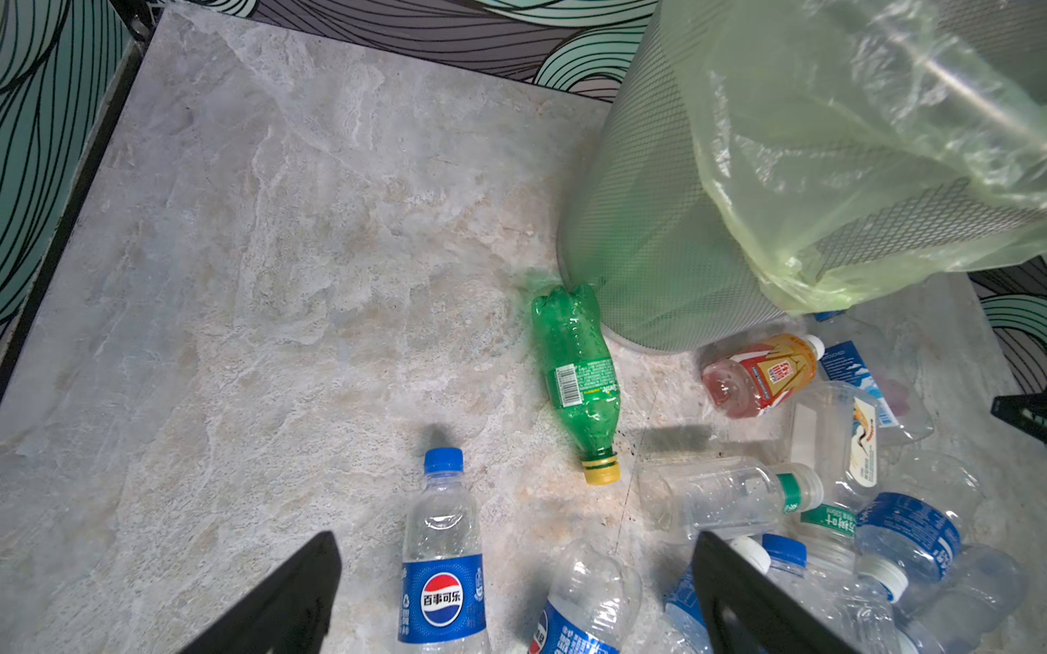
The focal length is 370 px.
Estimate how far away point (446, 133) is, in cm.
42.0
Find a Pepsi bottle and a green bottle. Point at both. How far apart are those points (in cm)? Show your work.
Pepsi bottle: pixel (441, 600), depth: about 23.2 cm
Green bottle: pixel (576, 357), depth: about 30.9 cm
Gap across the image: about 16.9 cm
Depth gap = 30.9 - 23.2 = 7.7 cm
Total distance = sqrt(gap across the image^2 + depth gap^2) = sqrt(16.9^2 + 7.7^2) = 18.6 cm
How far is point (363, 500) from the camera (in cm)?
28.9
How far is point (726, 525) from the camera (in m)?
0.296
